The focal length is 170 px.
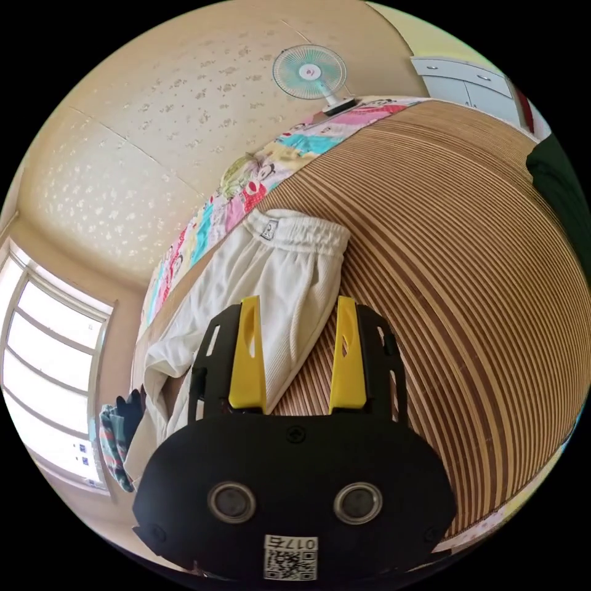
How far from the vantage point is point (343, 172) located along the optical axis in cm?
33.3

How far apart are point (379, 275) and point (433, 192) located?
0.182m

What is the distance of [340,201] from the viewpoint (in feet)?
0.982

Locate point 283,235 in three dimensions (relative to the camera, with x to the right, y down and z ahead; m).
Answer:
(-0.022, -0.109, 0.272)

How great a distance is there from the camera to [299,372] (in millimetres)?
212

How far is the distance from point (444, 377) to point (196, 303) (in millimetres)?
546

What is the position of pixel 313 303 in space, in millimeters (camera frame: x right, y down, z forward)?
(20, 1, 211)

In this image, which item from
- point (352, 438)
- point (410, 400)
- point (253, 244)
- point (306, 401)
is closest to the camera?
point (352, 438)

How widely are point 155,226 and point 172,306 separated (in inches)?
42.87

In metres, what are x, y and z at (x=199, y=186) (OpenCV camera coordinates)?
(-0.742, -0.871, 1.018)

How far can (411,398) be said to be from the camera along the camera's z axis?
0.134 metres

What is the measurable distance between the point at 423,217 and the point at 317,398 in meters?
0.285

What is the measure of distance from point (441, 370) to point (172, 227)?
5.816 ft

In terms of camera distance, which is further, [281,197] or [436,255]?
[281,197]

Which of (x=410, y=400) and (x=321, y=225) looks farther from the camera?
(x=321, y=225)

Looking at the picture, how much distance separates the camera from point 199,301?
1.452ft

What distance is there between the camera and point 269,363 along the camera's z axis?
21.0cm

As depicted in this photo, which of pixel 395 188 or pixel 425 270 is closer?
pixel 425 270

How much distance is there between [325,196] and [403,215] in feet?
0.609

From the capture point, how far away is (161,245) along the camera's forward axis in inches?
50.20

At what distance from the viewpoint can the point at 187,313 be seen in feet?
1.553

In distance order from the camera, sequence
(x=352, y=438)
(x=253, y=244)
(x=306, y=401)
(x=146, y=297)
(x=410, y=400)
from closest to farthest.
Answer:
(x=352, y=438), (x=410, y=400), (x=306, y=401), (x=253, y=244), (x=146, y=297)

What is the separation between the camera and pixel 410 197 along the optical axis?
21.4 centimetres
